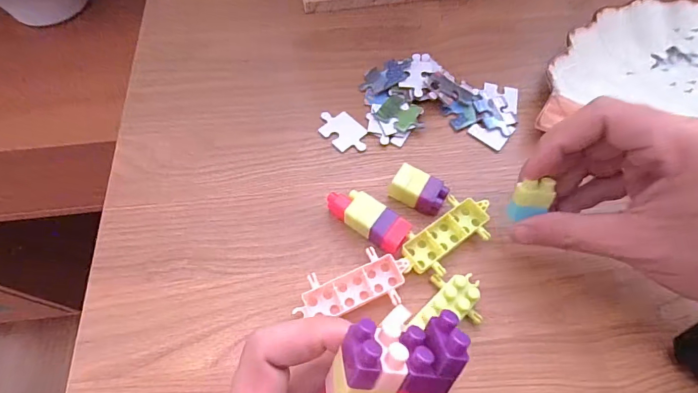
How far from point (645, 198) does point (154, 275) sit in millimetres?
274

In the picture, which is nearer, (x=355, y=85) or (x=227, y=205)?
(x=227, y=205)

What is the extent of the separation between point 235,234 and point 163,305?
0.195 ft

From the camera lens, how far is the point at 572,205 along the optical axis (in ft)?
0.755

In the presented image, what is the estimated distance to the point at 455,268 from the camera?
0.249m

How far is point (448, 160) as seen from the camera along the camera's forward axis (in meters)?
0.286

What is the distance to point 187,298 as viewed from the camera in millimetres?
233

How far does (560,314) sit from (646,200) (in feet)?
0.289

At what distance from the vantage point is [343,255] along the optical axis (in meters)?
0.248

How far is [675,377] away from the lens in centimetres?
21.9

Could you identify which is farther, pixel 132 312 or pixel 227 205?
pixel 227 205

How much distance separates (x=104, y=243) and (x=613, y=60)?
1.343 ft

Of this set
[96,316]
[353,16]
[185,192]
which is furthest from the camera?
[353,16]

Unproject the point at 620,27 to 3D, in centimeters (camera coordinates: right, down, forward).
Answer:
(23.2, -14.4, 32.5)

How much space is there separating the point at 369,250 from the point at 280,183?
83 mm

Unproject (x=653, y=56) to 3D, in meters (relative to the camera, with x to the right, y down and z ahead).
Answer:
(0.260, -0.120, 0.326)

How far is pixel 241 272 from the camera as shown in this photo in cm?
24.2

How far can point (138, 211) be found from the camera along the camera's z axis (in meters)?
0.256

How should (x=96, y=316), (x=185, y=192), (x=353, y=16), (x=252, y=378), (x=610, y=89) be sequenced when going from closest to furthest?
1. (x=252, y=378)
2. (x=96, y=316)
3. (x=185, y=192)
4. (x=610, y=89)
5. (x=353, y=16)

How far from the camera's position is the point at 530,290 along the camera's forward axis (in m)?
0.243

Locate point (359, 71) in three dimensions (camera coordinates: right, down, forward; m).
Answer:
(0.009, -0.105, 0.321)

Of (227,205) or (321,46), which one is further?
(321,46)

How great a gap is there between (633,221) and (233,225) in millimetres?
229
